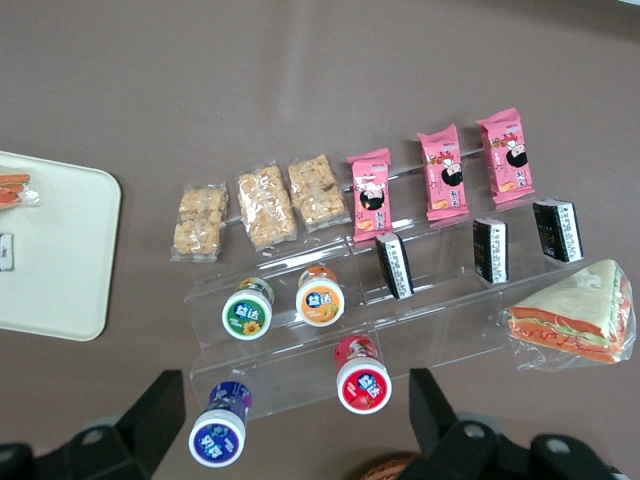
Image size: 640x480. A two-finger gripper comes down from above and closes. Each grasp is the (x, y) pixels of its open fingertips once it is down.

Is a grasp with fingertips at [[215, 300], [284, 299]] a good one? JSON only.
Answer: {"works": true}

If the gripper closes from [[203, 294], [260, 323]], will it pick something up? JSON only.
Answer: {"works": false, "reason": "finger_hits_object"}

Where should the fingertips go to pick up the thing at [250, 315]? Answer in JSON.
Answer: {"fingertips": [[222, 294], [279, 321]]}

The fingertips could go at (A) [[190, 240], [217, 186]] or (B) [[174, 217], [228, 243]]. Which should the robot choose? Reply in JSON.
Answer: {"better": "B", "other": "finger_hits_object"}

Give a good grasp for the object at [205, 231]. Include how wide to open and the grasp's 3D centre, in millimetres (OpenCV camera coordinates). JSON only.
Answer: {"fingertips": [[173, 219], [232, 226]], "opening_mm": 85, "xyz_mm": [-177, -26, 559]}

